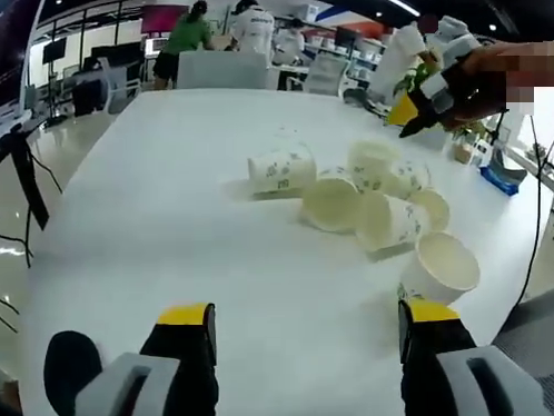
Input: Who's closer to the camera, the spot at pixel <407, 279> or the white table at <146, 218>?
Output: spot at pixel <407, 279>
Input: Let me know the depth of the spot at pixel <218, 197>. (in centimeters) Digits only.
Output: 33.5
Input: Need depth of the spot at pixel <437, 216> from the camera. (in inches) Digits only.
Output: 10.9
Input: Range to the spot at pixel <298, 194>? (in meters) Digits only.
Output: 0.359
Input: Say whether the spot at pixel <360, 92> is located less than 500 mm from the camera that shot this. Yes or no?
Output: no
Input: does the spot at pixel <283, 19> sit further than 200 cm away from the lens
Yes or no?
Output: yes
